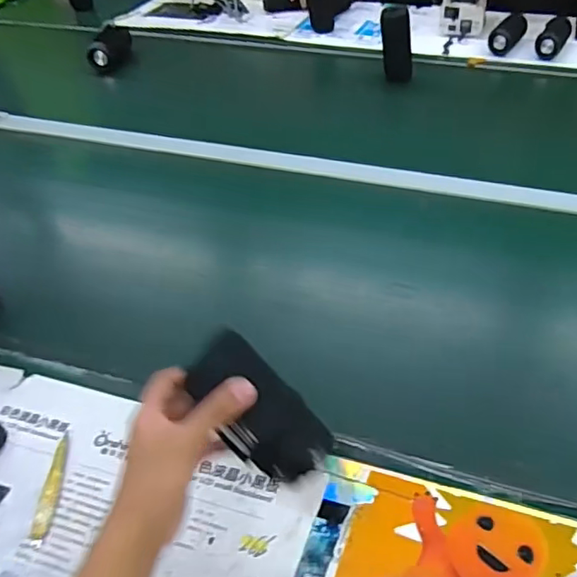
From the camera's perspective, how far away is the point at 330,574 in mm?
495

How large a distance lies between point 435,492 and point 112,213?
1.125m

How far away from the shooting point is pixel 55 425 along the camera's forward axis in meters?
0.677

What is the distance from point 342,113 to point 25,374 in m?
1.151

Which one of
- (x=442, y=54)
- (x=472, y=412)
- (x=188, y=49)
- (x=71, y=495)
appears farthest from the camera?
(x=188, y=49)

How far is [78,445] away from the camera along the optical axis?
2.129ft

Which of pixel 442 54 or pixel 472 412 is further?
pixel 442 54

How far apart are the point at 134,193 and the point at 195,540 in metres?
1.020

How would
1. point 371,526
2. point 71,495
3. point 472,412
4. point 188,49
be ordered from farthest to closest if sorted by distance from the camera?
1. point 188,49
2. point 472,412
3. point 71,495
4. point 371,526

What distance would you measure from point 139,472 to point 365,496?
0.749 ft

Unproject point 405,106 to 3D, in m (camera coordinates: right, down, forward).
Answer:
(0.349, -0.530, 1.523)

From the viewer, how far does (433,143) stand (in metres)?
1.559

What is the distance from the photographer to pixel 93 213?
1400mm

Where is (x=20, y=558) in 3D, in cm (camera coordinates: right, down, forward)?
(-25.0, 26.1, 57.0)

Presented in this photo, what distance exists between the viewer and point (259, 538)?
21.02 inches

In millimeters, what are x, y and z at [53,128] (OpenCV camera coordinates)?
(-523, -369, 1347)

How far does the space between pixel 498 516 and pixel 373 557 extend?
128mm

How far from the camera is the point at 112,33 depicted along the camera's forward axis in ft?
4.997

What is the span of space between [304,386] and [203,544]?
422mm

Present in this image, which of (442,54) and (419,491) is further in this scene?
(442,54)

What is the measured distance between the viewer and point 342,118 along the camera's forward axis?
1.573m

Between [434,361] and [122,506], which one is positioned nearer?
[122,506]

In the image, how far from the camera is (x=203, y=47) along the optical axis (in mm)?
1524
